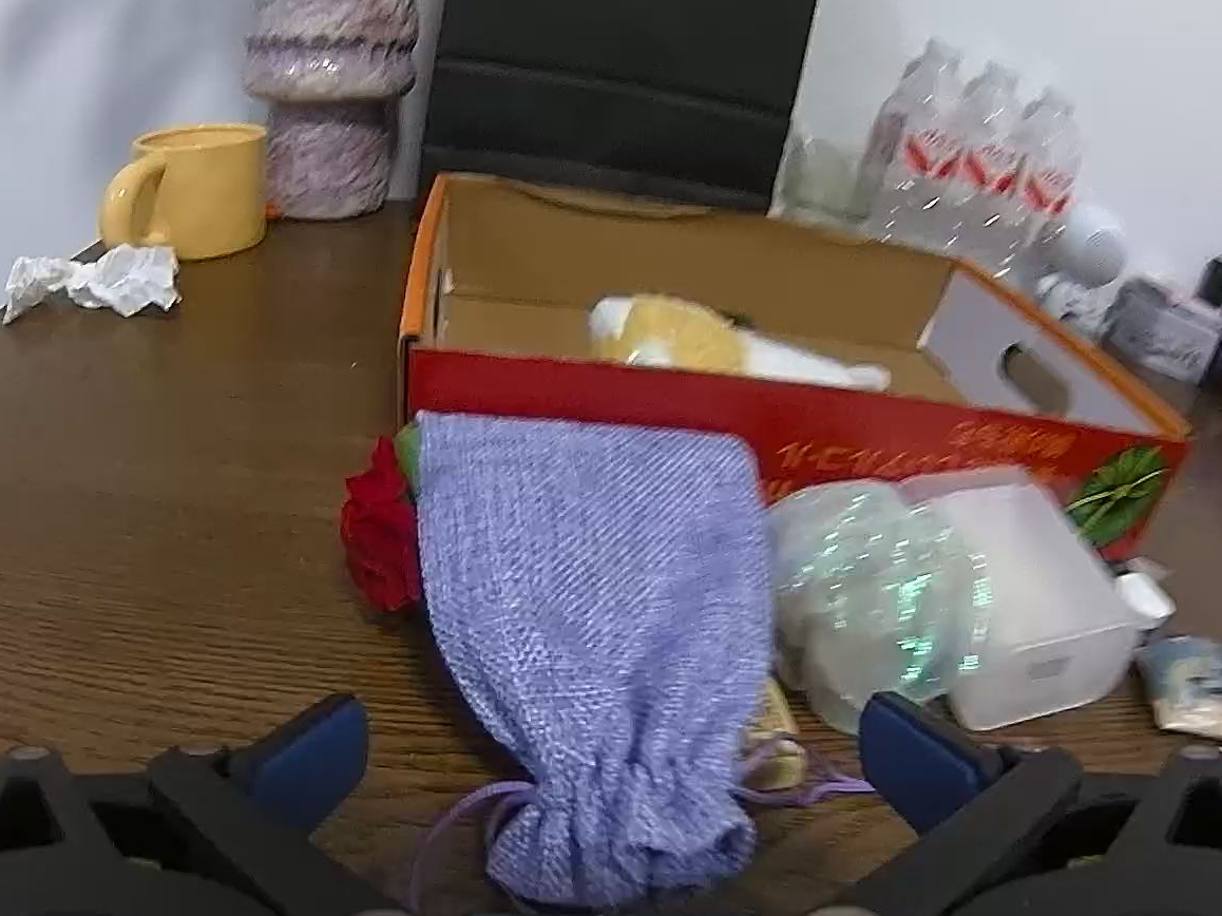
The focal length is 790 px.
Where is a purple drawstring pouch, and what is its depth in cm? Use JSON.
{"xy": [598, 602], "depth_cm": 18.0}
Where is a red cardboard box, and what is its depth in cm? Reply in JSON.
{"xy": [786, 434], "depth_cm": 24.5}
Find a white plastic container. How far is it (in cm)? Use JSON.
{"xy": [1030, 602], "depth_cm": 21.2}
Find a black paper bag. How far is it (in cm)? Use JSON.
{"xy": [629, 8], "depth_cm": 46.1}
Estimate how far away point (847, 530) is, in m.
0.195
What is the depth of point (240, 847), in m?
0.069
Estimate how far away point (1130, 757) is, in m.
0.219
